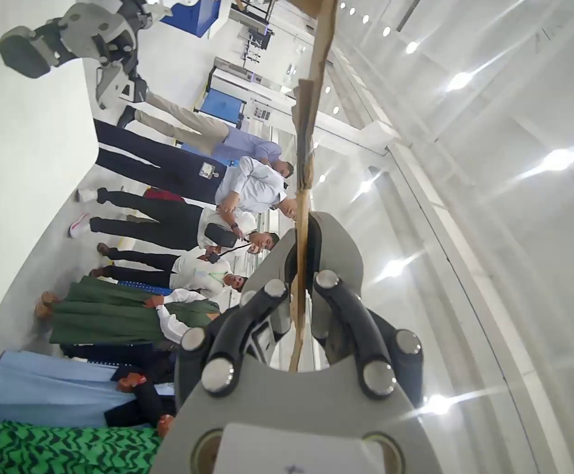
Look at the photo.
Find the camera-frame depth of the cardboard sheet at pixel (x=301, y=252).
0.3 feet

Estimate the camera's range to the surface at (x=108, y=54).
0.8 feet

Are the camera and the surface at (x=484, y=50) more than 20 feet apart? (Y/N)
N

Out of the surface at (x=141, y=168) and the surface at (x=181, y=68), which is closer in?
The surface at (x=141, y=168)

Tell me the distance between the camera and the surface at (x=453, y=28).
9.6 feet

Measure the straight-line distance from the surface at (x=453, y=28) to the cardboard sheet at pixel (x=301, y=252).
16.5 feet

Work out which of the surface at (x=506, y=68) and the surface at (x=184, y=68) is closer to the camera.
The surface at (x=506, y=68)

